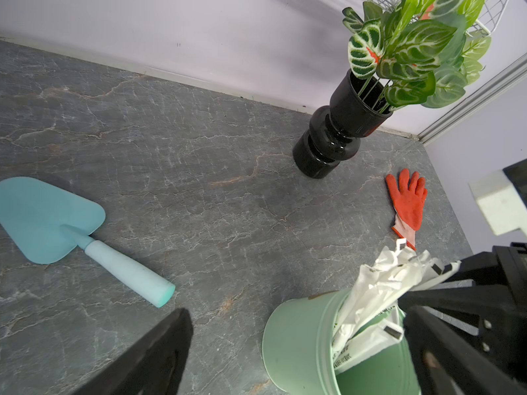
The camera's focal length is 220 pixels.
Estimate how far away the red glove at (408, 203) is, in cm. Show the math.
True span ≈ 19.4 cm
Opposite edges: (404, 168), (414, 243)
Span in pixels = √((414 − 404)² + (243 − 168)²) = 76 px
Depth = focal length × true span / span in pixels = 220 × 19.4 / 76 = 56.2 cm
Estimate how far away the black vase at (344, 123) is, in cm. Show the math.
True span ≈ 19.2 cm
Opposite edges: (304, 173), (377, 83)
Span in pixels = √((377 − 304)² + (173 − 83)²) = 116 px
Depth = focal length × true span / span in pixels = 220 × 19.2 / 116 = 36.4 cm
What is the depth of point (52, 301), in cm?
22.5
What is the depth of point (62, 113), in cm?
29.7
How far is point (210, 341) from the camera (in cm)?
27.1
